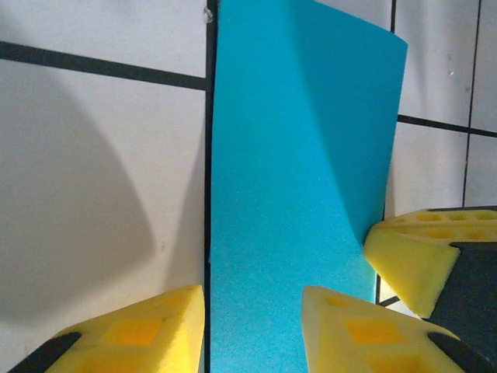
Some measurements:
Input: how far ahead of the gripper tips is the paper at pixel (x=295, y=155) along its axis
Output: 4.5 centimeters
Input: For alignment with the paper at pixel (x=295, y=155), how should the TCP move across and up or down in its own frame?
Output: 1.7 centimeters to the right / 3.0 centimeters up
